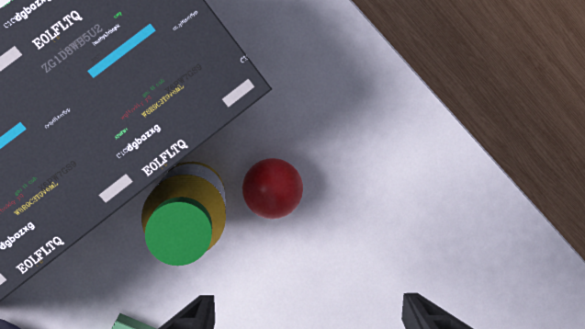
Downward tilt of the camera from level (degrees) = 79
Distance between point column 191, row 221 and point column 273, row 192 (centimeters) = 7.8
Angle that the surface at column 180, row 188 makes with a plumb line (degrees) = 23
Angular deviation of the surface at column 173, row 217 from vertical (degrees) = 90
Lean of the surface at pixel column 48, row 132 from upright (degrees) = 90
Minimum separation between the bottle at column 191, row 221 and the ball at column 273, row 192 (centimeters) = 1.1
